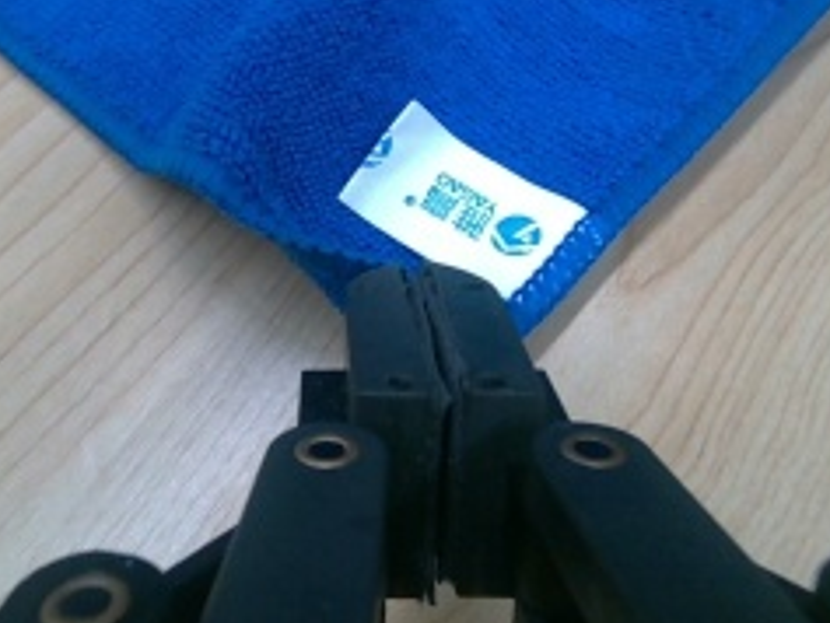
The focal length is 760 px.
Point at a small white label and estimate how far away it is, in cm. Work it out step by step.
Position in the image: (488, 225)
Edge pixels: (376, 151), (544, 258)
Span in pixels = sqrt((544 - 376)^2 + (258 - 151)^2) = 199 px
Real span ≈ 3.6 cm
Depth = focal length * real span / span in pixels = 760 * 3.6 / 199 = 13.7 cm
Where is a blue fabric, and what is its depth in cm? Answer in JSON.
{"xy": [236, 5], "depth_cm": 15.5}
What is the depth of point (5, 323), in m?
0.133
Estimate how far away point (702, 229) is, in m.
0.134
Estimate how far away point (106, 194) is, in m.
0.142
